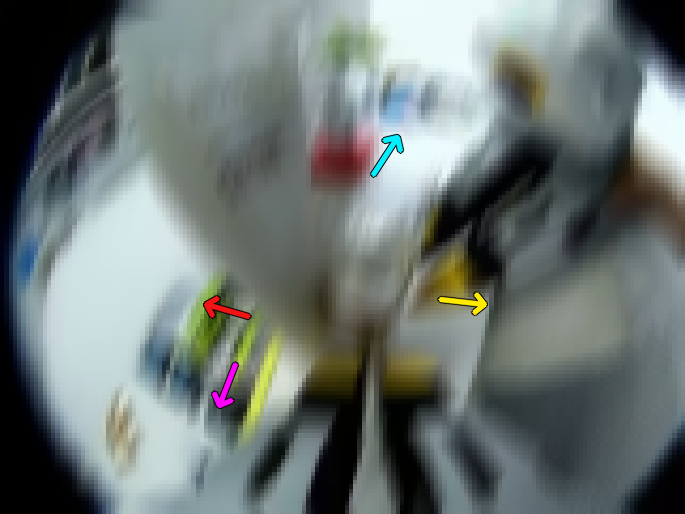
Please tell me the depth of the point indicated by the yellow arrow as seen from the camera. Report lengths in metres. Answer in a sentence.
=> The picture puts the point indicated by the yellow arrow at a depth of 0.185 metres.
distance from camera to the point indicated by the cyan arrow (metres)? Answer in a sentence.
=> The point indicated by the cyan arrow is at a depth of 0.492 metres.
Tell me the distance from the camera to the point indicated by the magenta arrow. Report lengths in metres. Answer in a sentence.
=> The estimated depth of the point indicated by the magenta arrow from the camera is 0.115 metres.
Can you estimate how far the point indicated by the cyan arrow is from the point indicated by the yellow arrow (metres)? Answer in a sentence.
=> The point indicated by the yellow arrow and the point indicated by the cyan arrow are 0.463 metres apart.
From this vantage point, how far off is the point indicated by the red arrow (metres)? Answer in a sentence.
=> The distance between the camera and the point indicated by the red arrow comes out to 0.170 metres.
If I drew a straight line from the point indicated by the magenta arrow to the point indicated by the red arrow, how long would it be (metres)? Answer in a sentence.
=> The vector from the point indicated by the magenta arrow to the point indicated by the red arrow has a length of 0.094 metres.
